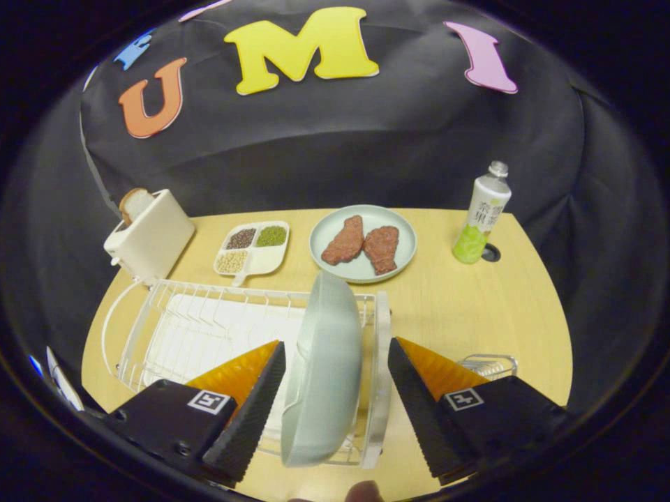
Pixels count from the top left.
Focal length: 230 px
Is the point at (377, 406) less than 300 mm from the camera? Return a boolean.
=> true
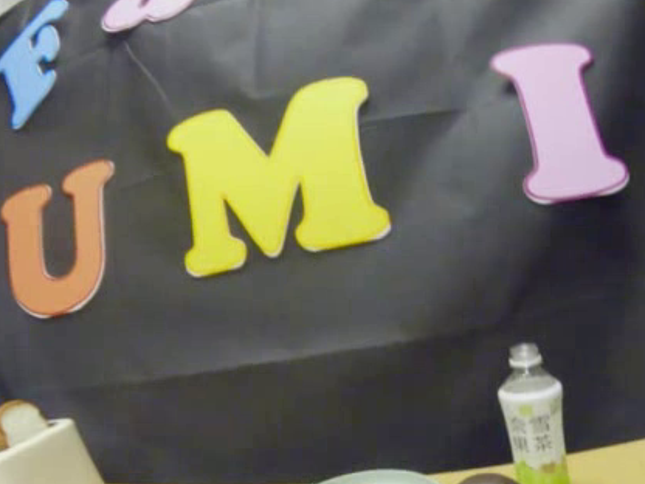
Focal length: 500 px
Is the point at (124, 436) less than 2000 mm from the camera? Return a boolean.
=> true
